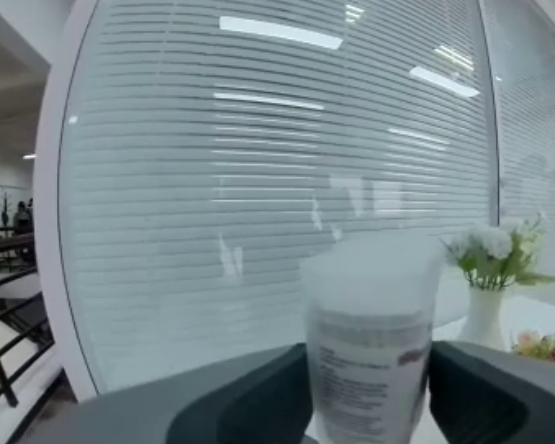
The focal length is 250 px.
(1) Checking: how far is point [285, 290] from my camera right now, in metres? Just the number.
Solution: 0.482
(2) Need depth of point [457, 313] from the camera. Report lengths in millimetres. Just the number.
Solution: 560
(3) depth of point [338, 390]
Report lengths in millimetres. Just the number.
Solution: 71
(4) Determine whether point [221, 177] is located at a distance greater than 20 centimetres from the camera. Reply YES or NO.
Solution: YES.
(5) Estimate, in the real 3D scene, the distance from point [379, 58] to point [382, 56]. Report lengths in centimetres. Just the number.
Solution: 1.2
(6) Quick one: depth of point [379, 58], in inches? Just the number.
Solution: 19.6
